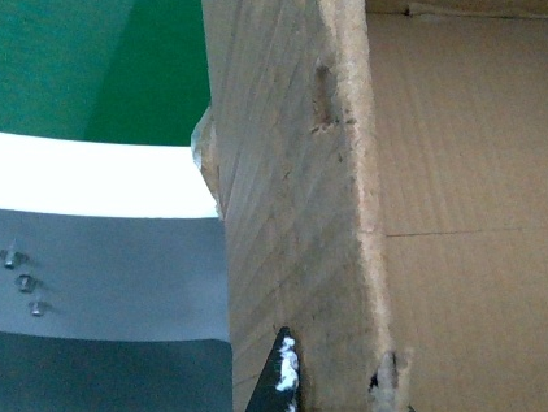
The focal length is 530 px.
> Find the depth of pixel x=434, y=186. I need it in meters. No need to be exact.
0.29 meters
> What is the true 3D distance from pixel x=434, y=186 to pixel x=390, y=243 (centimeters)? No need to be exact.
5 centimeters
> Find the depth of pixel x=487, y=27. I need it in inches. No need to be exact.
14 inches
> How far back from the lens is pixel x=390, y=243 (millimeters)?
275 millimeters
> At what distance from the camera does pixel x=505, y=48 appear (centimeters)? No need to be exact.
35 centimeters
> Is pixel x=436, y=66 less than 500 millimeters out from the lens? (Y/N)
Y
